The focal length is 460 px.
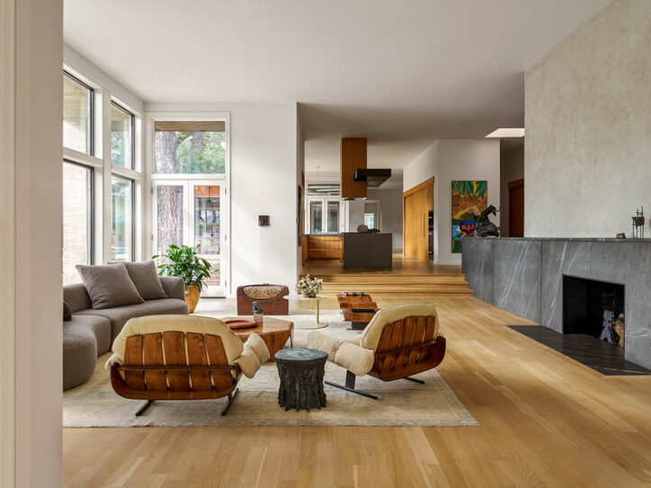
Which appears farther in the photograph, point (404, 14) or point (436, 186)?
point (436, 186)

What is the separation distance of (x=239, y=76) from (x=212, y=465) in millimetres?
5882

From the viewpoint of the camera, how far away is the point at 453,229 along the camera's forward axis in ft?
37.0

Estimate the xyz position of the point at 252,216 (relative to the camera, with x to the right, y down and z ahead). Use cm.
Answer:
(-131, -50, 821)

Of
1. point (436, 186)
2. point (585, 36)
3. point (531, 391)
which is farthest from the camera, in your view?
point (436, 186)

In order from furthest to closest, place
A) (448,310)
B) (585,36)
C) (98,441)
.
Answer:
1. (448,310)
2. (585,36)
3. (98,441)

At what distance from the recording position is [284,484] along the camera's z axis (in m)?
2.14

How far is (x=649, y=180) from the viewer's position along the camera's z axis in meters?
4.36

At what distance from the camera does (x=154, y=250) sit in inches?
324

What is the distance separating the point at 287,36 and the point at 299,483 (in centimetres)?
494

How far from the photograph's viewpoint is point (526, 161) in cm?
690

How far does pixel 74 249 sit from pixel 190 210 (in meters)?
2.45

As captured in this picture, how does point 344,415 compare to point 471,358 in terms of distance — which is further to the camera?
point 471,358

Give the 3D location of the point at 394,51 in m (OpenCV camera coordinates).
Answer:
(0.89, -2.48, 5.91)

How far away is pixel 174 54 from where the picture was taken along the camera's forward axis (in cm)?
604

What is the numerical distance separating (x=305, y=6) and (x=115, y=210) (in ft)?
14.5

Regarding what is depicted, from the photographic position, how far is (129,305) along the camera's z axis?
5.02 meters

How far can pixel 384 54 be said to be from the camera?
6.01 meters

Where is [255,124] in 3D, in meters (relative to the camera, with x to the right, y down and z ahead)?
(-1.26, -2.15, 8.18)

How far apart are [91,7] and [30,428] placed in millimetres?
4739

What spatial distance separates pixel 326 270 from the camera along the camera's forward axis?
1013 cm

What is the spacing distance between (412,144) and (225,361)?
10.2 metres
